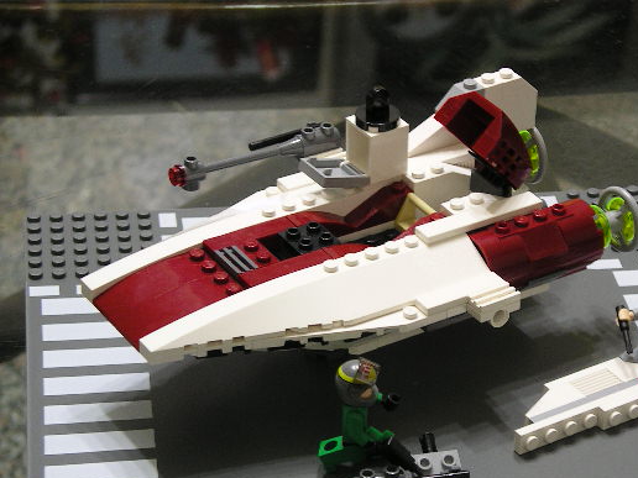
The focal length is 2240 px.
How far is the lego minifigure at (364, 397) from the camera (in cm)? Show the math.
Opposite edges: (363, 358), (363, 467)
Real size ≈ 3.5 cm
Size in pixels = 467 - 358 = 109 px
Distance from the camera = focal length × real size / size in pixels = 2240 × 3.5 / 109 = 71.9 cm
